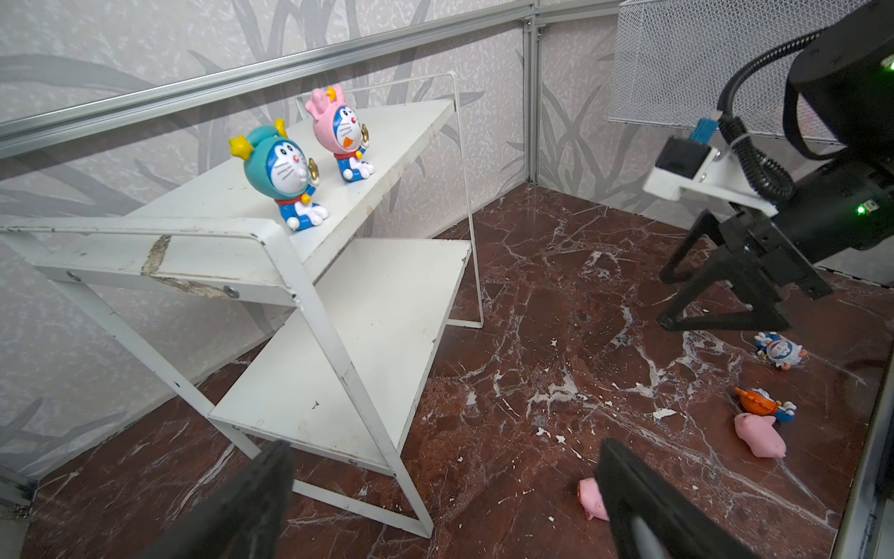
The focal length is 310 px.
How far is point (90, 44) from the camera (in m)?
0.375
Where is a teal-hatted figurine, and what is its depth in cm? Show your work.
Position in the image: (281, 173)
Endpoints: (260, 193), (307, 158)
Size in pixels = √((307 - 260)² + (193 - 158)²) = 59 px
Physical size ≈ 2.7 cm
Depth = focal length × physical size / size in pixels = 310 × 2.7 / 59 = 14.2 cm
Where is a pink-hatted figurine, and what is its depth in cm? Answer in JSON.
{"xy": [755, 432], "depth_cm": 34.1}
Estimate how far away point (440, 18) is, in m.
0.610
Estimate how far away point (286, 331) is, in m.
0.370
